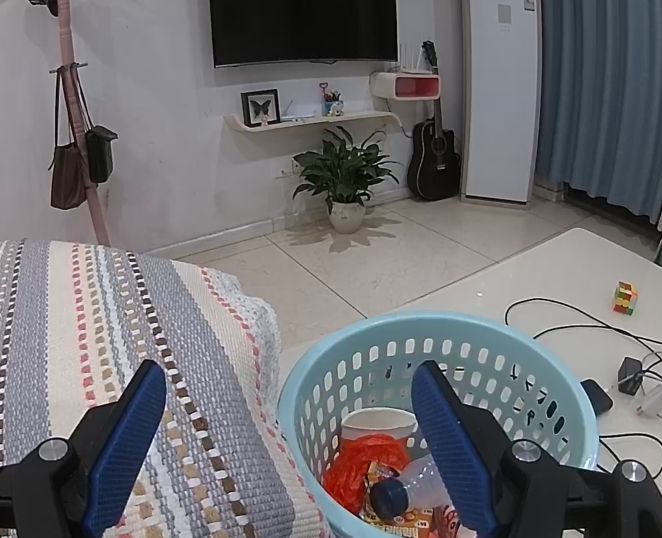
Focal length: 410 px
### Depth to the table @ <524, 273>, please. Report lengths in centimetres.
97.8cm

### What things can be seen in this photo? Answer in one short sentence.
There is a laundry-style basket with rubbish in it, a striped woven cover, a table with a puzzle cube and cables, a potted plant, a guitar, a wall shelf, a TV, hanging bags and a curtain.

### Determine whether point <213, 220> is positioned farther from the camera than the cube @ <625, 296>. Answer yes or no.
Yes

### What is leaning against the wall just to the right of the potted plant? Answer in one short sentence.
It is a black guitar.

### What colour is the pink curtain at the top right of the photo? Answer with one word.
Blue

